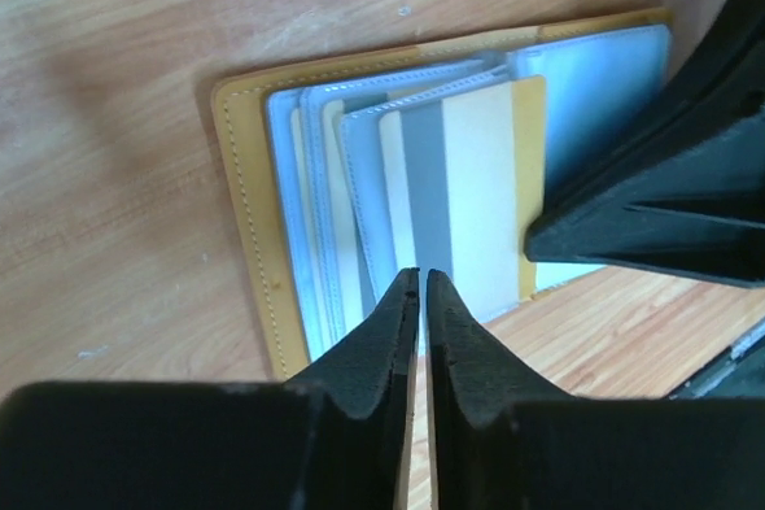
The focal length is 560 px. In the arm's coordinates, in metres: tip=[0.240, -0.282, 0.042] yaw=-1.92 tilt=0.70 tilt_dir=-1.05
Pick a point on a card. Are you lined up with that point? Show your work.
Card: pixel (476, 188)
Where the gripper would land if lowered straight down: (382, 246)
Gap right in the picture ≈ 0.030 m
Gap up in the picture ≈ 0.015 m
Picture right, in the arm's axes = (cos(yaw), sin(yaw)) = (cos(-1.92), sin(-1.92)) = (-0.342, -0.940)
Picture up, in the arm's axes = (-sin(yaw), cos(yaw)) = (0.940, -0.342)
Move = gap right · picture right + gap up · picture up = 0.030 · (-0.342, -0.940) + 0.015 · (0.940, -0.342) = (0.004, -0.033) m
Goal = tip + move = (0.240, -0.282) + (0.004, -0.033) = (0.244, -0.315) m
Length of the move = √(0.004² + (-0.033)²) = 0.033 m
Lined up (within 0.02 m)? 0.033 ≥ 0.02, so no
